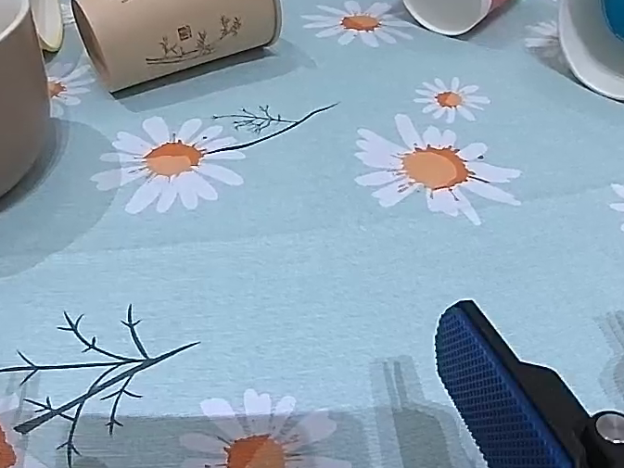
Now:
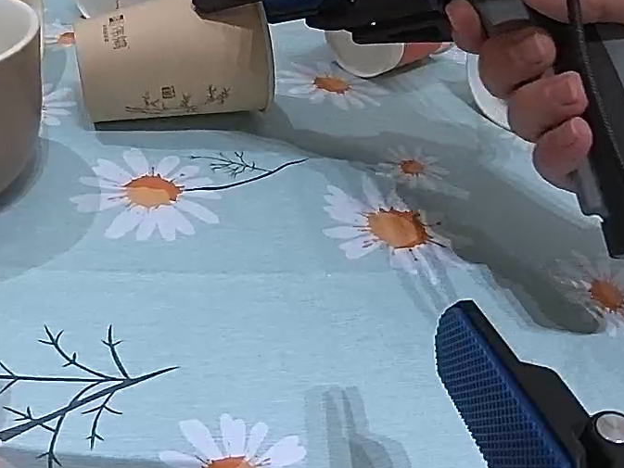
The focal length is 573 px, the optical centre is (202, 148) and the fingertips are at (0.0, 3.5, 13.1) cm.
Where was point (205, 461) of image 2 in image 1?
[228, 442]
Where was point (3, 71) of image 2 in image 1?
out of view
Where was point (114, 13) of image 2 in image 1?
out of view
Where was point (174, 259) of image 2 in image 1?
[197, 227]
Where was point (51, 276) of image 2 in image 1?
[72, 260]
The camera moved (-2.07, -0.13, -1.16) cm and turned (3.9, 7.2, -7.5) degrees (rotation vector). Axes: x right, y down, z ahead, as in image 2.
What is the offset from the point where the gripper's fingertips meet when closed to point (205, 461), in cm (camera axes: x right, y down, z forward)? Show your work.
In image 1: (228, 442)
Lens distortion: noticeable, but triangulation still works here
Corrected for the turn = (228, 442) rotated by (-3.9, -7.2, 7.5) degrees = (113, 491)
Disparity in x = 113 - 205 = -92 px
Pixels from centre = 113 - 202 = -89 px
Depth = (focal length * move right - pixels from centre * move ahead) / disparity = (573 * (-2.07) - (-89) * (-1.16)) / (-92) = (-1186.11 - 103.24) / (-92) = -1289.35 / (-92) = 14.0 cm
Right of the camera: about 0.1 cm
Down from the camera: about 8.6 cm
Offset = (right, down, depth) - fingertips = (0.1, 8.6, 14.0) - (0.0, 3.5, 13.1) = (0.1, 5.1, 0.9) cm
If I closed now, would that point be between the fingertips? no
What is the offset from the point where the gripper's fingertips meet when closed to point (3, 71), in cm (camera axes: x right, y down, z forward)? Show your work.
In image 1: out of view, so can't triangulate
Depth: about 18.3 cm
Right of the camera: about -6.7 cm
Down from the camera: about -2.6 cm
Offset = (right, down, depth) - fingertips = (-6.7, -2.6, 18.3) - (0.0, 3.5, 13.1) = (-6.7, -6.1, 5.2) cm
If I closed now, would that point be between the fingertips? no
